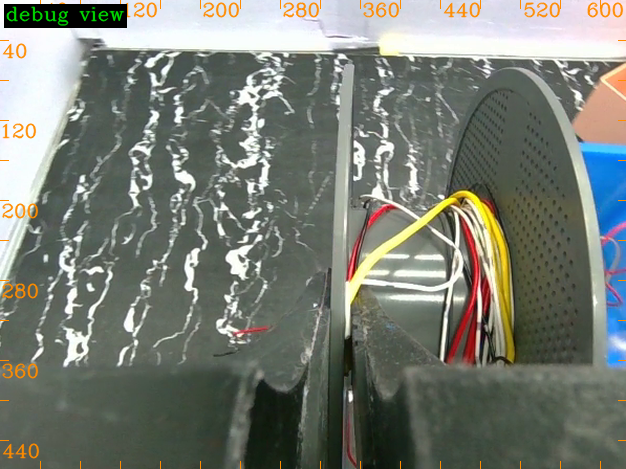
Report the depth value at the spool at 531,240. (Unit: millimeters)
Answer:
139
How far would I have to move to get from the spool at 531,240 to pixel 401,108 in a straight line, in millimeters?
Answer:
525
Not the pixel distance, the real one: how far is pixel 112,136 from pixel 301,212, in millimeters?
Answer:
281
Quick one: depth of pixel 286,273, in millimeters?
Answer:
519
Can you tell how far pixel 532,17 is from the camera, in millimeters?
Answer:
636
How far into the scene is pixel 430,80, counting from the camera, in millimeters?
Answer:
653
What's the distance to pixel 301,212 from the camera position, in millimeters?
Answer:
556
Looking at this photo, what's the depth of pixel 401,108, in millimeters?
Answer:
630
